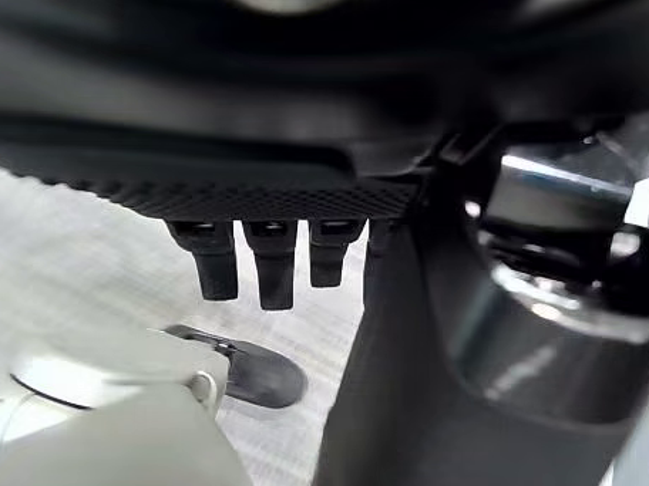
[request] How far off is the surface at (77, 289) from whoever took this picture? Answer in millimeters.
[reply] Estimated at 522 millimeters.
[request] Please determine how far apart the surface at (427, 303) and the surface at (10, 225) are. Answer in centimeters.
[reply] 59.6 centimeters
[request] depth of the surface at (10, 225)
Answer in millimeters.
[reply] About 516 millimeters.
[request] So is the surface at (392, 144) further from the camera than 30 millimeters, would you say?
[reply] Yes.
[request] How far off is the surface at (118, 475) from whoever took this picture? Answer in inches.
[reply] I'd estimate 7.4 inches.
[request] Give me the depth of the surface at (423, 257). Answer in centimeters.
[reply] About 6.6 centimeters from the camera.
